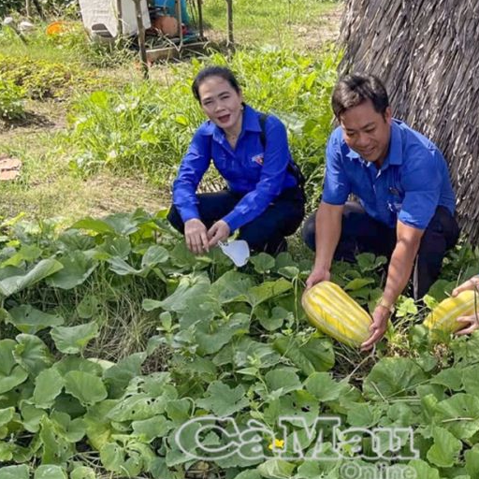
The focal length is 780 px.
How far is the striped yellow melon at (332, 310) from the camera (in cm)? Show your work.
Edge pixels: (306, 288), (366, 340)
True span ≈ 30.7 cm
Span in pixels = √((366 - 306)² + (340 - 288)²) = 79 px
Distance = focal length · true span / span in pixels = 780 · 30.7 / 79 = 303.1 cm
